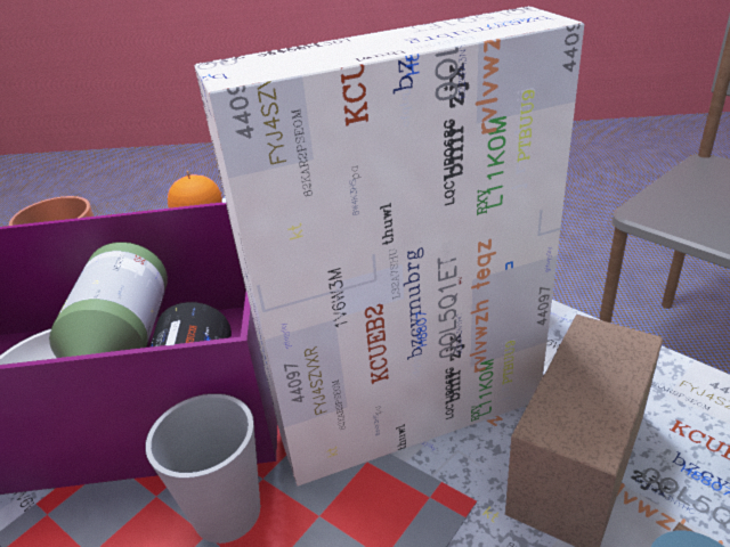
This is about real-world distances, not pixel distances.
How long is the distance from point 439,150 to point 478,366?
175mm

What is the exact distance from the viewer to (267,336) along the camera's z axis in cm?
36.5

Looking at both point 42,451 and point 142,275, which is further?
point 142,275

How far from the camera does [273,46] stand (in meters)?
2.778

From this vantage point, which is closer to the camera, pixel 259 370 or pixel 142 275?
pixel 259 370

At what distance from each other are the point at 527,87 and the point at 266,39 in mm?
2656

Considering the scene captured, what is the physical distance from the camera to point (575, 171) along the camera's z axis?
8.160 feet

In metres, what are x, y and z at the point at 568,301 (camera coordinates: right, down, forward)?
(0.596, 0.082, 1.806)

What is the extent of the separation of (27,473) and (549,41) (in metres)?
0.453

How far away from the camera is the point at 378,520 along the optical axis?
0.417 m

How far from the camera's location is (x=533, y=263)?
1.347 feet

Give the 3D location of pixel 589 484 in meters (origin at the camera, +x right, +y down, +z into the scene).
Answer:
(0.129, 0.122, 0.356)

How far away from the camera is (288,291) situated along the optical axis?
353 mm

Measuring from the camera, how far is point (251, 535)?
41.6cm

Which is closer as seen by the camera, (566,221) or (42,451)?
(42,451)

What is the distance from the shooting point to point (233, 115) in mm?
291

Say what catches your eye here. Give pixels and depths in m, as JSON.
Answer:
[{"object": "box", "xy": [581, 431], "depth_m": 0.367}, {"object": "cup", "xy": [202, 447], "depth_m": 0.425}, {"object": "bottle", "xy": [111, 303], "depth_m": 0.470}]

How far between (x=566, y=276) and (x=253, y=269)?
1.712 metres
